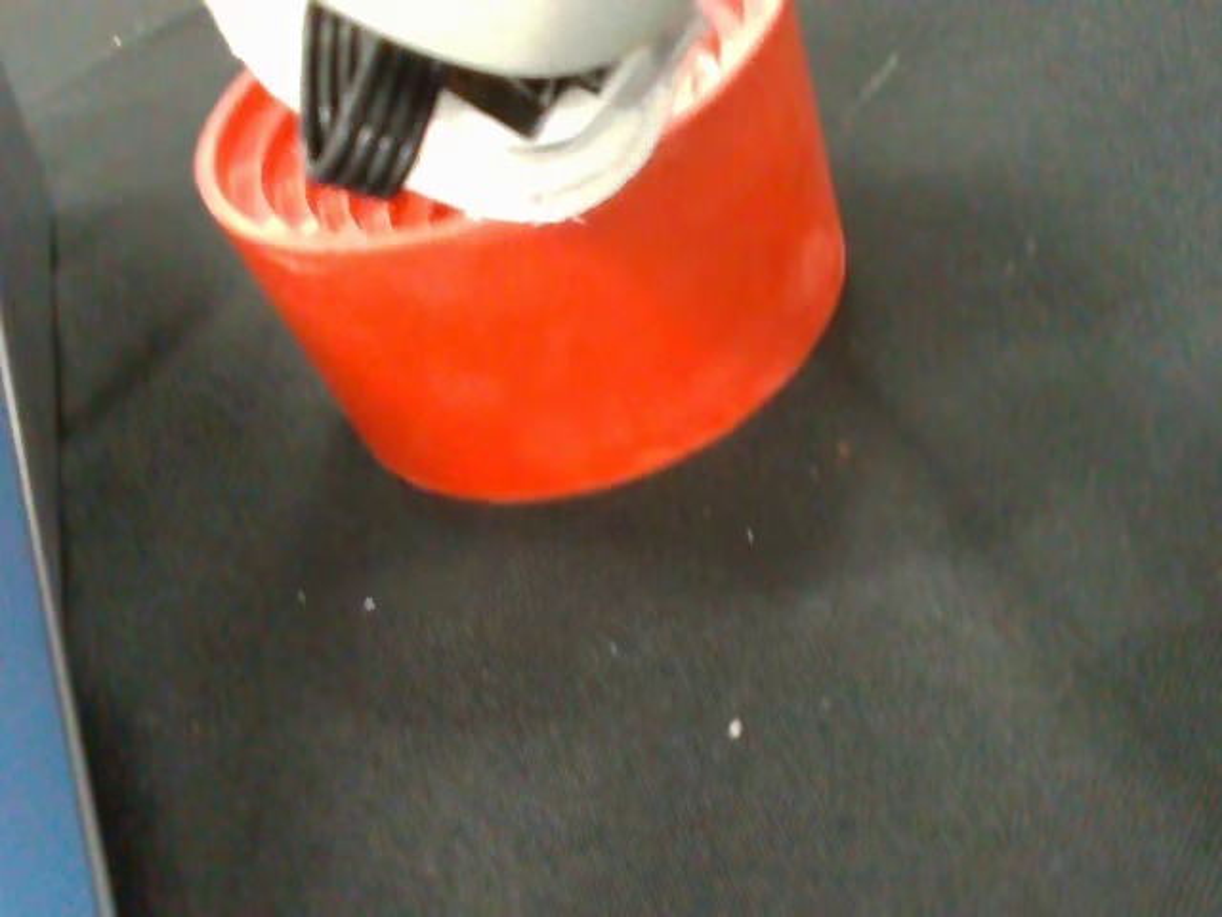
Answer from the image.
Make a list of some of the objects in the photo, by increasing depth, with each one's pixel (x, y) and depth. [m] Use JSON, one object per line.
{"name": "blue panel", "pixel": [44, 854], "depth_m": 0.128}
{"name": "red plastic cup", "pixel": [487, 362], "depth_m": 0.159}

